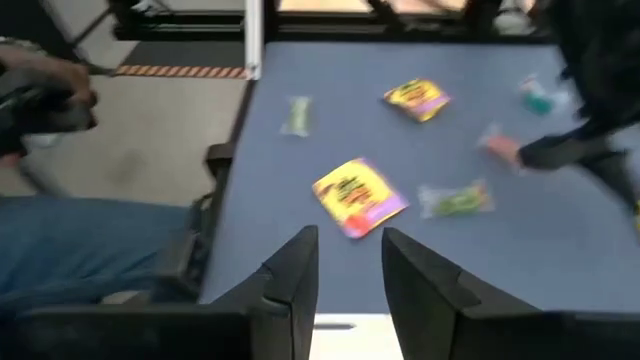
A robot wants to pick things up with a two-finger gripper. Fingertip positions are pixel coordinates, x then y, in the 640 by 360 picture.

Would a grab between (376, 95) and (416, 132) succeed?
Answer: No

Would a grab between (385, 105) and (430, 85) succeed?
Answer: Yes

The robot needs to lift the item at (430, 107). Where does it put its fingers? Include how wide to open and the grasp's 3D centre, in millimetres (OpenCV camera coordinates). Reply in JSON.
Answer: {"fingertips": [[390, 88], [433, 123]], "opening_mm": 87, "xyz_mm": [122, -105, 447]}

